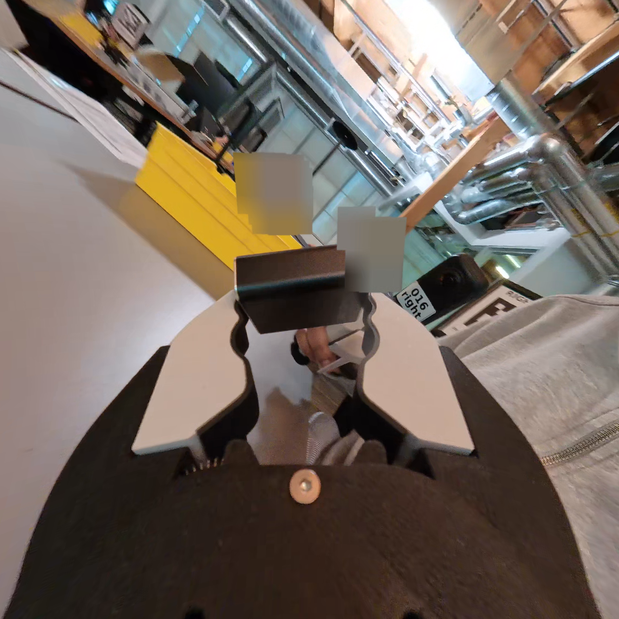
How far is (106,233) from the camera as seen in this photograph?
27.1 cm

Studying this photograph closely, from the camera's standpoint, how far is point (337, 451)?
10.83 inches

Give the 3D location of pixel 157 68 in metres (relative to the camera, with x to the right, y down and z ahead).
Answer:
(-1.216, -1.925, 2.077)

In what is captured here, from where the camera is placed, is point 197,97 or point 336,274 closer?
point 336,274

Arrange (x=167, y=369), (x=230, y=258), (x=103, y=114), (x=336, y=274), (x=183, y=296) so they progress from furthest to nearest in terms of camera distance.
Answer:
(x=103, y=114) → (x=230, y=258) → (x=183, y=296) → (x=336, y=274) → (x=167, y=369)

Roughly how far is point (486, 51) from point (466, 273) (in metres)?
2.857

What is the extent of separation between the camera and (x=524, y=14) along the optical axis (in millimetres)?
2247

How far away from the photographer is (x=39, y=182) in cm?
25.5

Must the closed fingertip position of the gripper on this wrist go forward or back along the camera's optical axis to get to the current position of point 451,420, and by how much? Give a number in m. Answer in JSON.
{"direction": "back", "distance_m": 0.078}

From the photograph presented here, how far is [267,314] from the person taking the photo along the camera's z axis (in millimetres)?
119

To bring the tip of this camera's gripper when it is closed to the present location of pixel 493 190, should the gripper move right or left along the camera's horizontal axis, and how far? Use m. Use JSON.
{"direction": "right", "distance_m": 1.960}

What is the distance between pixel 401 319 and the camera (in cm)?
10.2

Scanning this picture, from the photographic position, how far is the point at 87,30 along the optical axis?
1.704 m

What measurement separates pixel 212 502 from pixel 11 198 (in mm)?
307

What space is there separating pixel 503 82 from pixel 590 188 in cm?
106.2

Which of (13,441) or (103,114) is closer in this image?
(13,441)

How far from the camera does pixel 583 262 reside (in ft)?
8.525

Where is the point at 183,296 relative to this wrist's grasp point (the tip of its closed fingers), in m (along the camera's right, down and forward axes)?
(-0.138, -0.005, 0.143)

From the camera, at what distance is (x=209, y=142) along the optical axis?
11.900 feet

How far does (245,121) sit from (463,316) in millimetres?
1178

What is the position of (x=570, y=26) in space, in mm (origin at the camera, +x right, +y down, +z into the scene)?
(2130, -2309, 2120)

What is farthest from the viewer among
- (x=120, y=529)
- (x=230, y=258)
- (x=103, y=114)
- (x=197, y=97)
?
(x=197, y=97)

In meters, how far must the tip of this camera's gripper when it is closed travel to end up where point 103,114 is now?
0.830

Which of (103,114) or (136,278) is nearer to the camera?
(136,278)

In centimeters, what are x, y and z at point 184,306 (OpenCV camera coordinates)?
(-13.2, -0.3, 27.5)

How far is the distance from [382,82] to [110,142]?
183.43 inches

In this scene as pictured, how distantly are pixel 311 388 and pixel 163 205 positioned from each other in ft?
1.274
